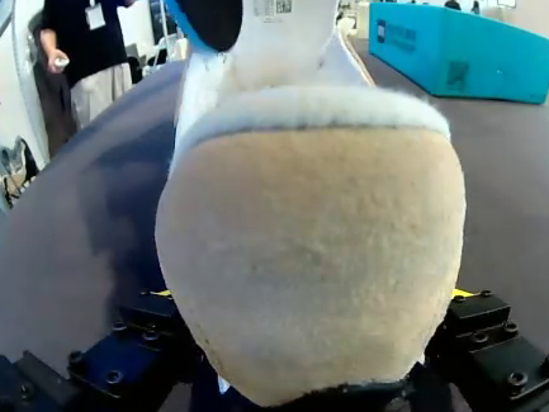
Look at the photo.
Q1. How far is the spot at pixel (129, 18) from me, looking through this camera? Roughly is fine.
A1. 116 inches.

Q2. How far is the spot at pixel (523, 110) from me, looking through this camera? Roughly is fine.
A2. 11 inches.

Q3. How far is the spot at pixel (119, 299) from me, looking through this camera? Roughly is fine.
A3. 6 inches.

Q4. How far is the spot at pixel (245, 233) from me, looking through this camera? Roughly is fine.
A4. 2 inches.

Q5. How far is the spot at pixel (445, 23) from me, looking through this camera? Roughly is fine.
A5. 10 inches.

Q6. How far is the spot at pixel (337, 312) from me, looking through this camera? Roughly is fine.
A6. 2 inches.

